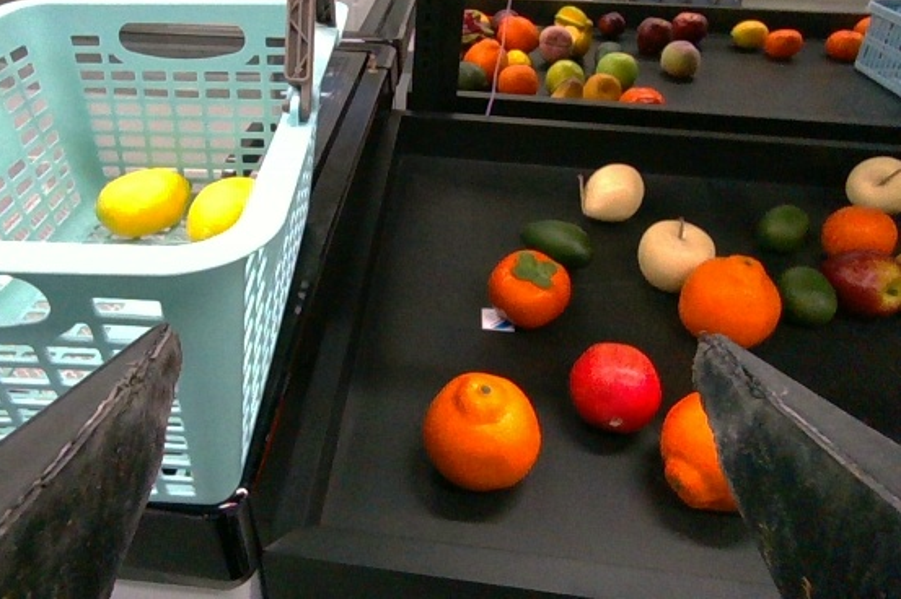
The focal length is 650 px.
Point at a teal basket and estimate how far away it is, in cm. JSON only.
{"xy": [72, 308], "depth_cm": 24.0}
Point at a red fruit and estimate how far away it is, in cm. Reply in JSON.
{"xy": [616, 384], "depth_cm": 55.7}
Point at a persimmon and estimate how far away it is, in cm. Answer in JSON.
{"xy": [527, 287], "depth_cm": 67.8}
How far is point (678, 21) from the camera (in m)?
1.590
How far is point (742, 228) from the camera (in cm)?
89.0
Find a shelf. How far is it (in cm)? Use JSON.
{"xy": [413, 471], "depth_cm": 54.2}
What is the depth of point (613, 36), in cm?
165.0
